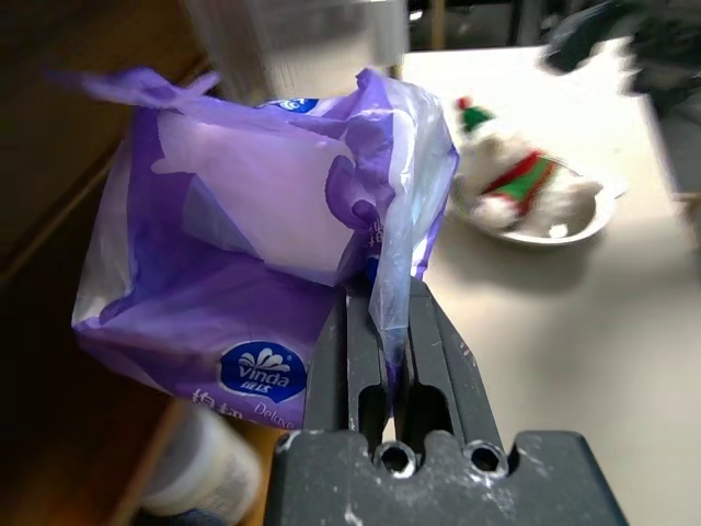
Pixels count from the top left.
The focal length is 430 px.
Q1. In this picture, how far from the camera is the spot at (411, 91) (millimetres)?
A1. 99

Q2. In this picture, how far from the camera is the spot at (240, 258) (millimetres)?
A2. 136

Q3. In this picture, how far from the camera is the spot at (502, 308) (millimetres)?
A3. 385

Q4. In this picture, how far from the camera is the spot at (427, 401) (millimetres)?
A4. 71

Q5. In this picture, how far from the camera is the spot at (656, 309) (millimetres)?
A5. 356

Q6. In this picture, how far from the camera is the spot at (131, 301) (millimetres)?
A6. 129

